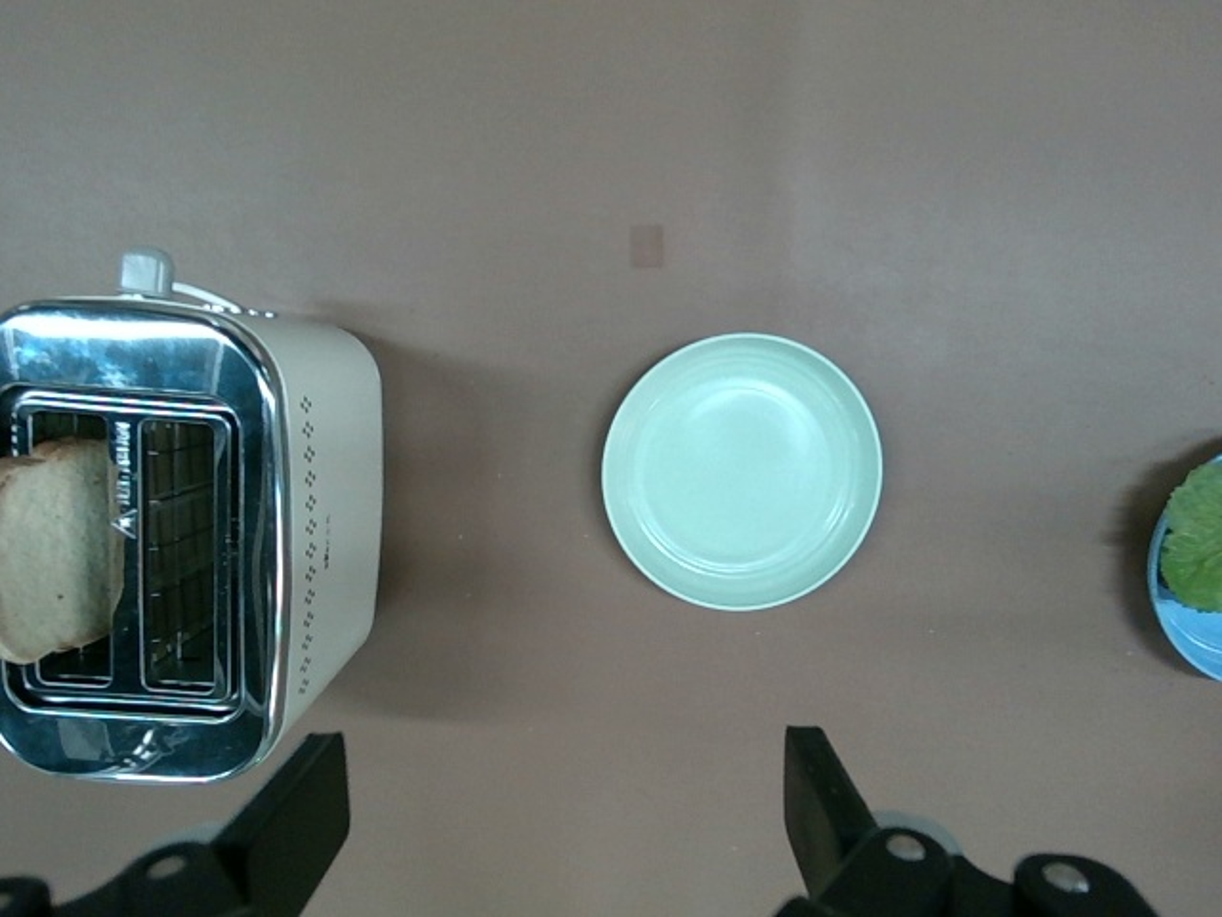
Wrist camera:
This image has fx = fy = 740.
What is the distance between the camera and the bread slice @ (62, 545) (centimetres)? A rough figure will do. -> Approx. 35cm.
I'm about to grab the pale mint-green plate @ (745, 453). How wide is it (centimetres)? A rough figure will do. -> Approx. 20cm.
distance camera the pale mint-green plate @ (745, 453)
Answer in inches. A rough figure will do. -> Approx. 21in.
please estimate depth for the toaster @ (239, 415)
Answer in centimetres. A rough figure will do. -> Approx. 35cm.
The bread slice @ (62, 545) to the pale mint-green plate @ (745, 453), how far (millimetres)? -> Approx. 408mm.
